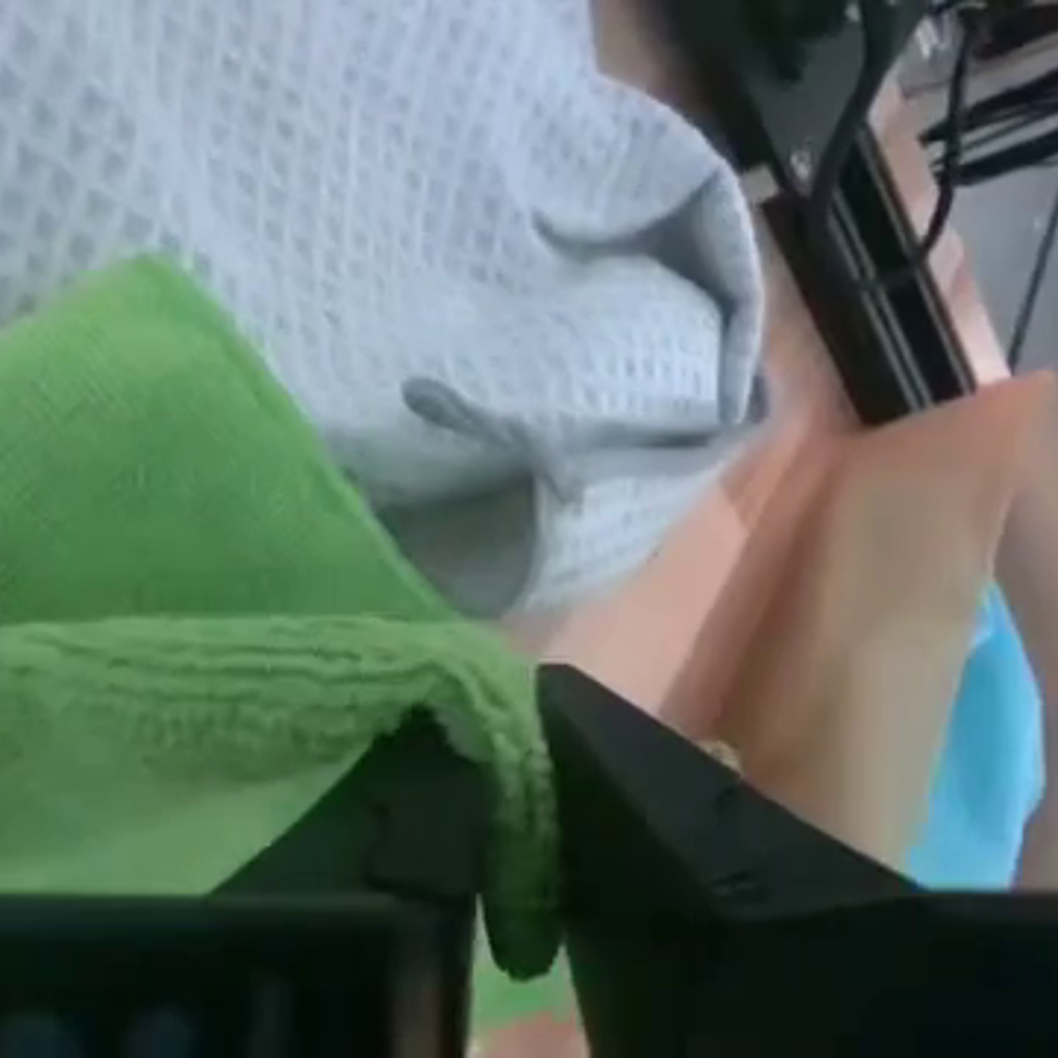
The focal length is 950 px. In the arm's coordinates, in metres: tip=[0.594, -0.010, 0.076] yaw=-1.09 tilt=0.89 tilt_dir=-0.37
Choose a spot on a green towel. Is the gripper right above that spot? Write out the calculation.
Green towel: pixel (30, 659)
Where the gripper would land: (155, 695)
Offset right in the image ≈ -0.047 m
Offset up in the image ≈ 0.003 m
Image right, in the arm's axes = (cos(yaw), sin(yaw)) = (cos(-1.09), sin(-1.09)) = (0.462, -0.887)
Image up, in the arm's axes = (-sin(yaw), cos(yaw)) = (0.887, 0.462)
Move = offset right · image right + offset up · image up = -0.047 · (0.462, -0.887) + 0.003 · (0.887, 0.462) = (-0.019, 0.043) m
New position = tip + move = (0.594, -0.010) + (-0.019, 0.043) = (0.575, 0.033) m
Distance to move = √((-0.019)² + 0.043²) = 0.047 m
Lined up (within 0.02 m)? 0.047 ≥ 0.02, so no
